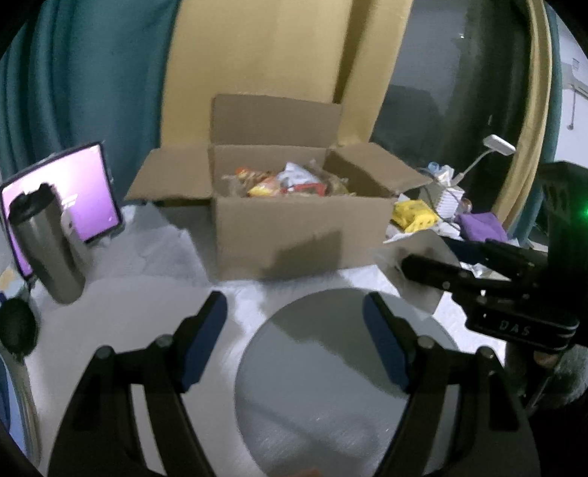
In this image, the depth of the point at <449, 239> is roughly 17.0 centimeters.
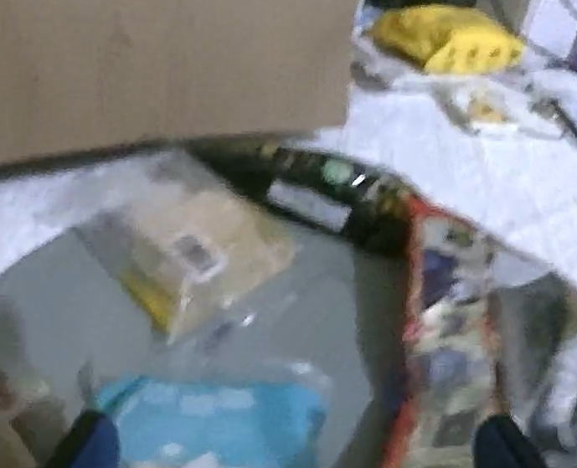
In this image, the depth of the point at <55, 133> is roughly 23.0 centimeters.
